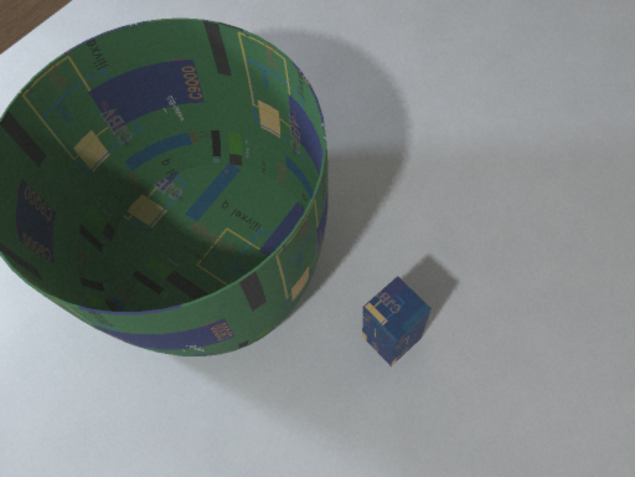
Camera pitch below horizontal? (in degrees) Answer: 64 deg
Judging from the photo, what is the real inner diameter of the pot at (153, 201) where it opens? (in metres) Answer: 0.251 m
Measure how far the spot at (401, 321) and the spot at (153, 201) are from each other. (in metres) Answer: 0.309 m
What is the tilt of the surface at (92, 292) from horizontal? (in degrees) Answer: 78 deg
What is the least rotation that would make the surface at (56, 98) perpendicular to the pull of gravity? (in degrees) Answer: 89 deg
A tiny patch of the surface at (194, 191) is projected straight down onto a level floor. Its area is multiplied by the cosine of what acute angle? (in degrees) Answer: 0 deg
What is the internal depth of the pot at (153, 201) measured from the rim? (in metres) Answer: 0.188 m
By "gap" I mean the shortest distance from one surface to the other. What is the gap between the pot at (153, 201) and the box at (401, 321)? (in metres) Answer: 0.053 m
